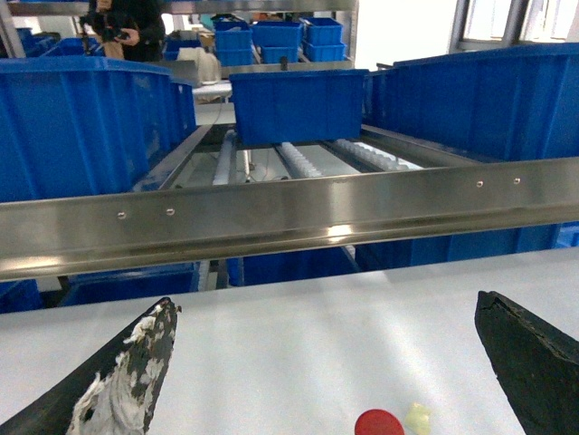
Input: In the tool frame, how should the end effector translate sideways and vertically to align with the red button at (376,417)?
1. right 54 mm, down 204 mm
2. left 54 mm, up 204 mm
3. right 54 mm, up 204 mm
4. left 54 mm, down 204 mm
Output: 1
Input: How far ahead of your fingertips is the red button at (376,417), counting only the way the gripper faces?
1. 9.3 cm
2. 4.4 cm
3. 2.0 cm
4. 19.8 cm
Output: 1
